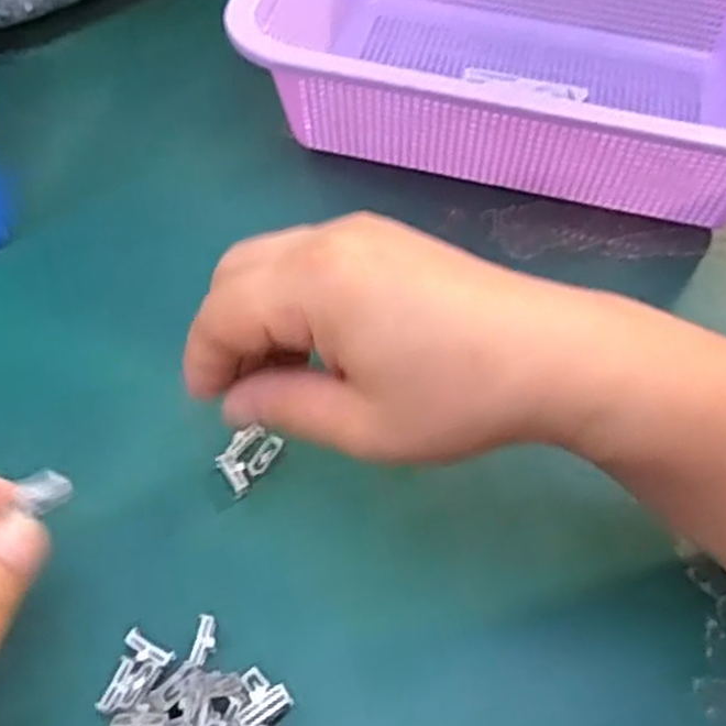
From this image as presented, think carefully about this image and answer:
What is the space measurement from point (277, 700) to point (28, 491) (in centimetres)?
9.6

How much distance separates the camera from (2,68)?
17.69 inches

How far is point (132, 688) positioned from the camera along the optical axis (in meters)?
0.259

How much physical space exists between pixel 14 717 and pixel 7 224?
0.209 meters

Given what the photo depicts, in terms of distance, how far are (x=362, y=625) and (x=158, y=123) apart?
0.275m

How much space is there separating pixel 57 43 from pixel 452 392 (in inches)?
14.28

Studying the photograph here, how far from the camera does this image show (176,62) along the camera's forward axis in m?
0.455

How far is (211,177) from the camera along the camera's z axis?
39.5cm

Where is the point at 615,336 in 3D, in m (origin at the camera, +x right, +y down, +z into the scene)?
(0.068, -0.007, 0.224)

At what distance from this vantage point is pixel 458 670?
0.271 meters

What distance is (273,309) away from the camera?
22.7 cm

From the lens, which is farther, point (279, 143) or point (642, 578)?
point (279, 143)

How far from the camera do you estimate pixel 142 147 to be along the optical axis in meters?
0.412

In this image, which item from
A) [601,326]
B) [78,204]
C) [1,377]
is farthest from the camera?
[78,204]

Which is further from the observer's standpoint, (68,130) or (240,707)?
(68,130)

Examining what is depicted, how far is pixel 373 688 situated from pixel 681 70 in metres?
0.365

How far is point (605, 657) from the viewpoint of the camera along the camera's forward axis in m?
0.273

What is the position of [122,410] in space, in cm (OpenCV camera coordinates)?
(-9.3, 1.8, 32.5)

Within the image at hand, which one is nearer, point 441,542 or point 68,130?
point 441,542

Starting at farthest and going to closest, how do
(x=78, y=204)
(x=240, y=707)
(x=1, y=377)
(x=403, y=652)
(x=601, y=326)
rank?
(x=78, y=204)
(x=1, y=377)
(x=403, y=652)
(x=240, y=707)
(x=601, y=326)

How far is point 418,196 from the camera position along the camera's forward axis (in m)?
0.396

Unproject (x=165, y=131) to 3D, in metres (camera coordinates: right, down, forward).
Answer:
(-0.099, -0.117, 0.421)

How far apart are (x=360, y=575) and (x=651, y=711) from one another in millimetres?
104
